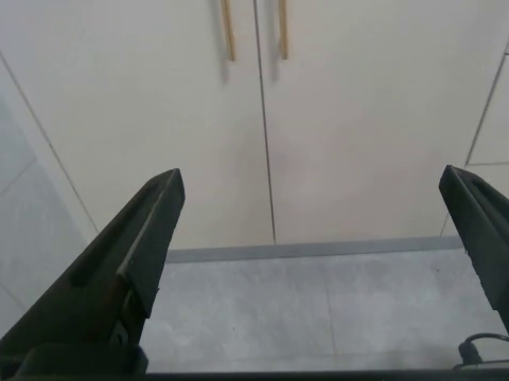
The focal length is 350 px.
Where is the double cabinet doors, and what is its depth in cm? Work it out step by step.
Location: (375, 106)
Opposite edges: (39, 123), (478, 123)
Span in pixels = 478 - 39 = 439 px
Physical span ≈ 78.3 cm
Depth = focal length · physical span / span in pixels = 350 · 78.3 / 439 = 62.4 cm
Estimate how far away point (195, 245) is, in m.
0.81
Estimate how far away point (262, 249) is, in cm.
91.4
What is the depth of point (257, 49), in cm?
52.4
